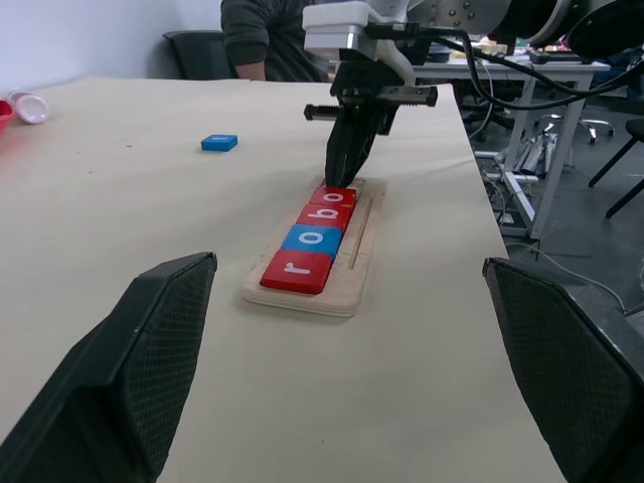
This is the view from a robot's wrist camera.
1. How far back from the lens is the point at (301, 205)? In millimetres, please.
274
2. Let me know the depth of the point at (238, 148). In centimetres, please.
41.1
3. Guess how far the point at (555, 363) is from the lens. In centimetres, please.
7.1
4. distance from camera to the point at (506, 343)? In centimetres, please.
9.2
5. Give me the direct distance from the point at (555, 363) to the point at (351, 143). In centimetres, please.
24.3
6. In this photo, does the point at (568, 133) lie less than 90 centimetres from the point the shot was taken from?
No.
